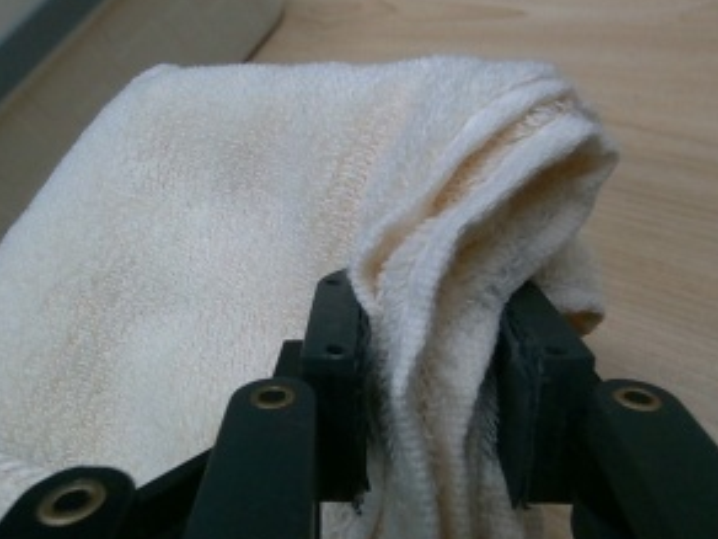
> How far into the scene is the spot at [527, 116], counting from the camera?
Roughly 7.5 cm.
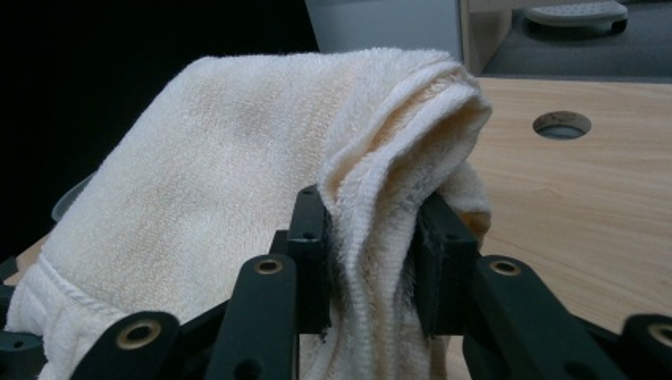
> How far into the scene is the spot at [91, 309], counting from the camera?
Roughly 10.4 cm.
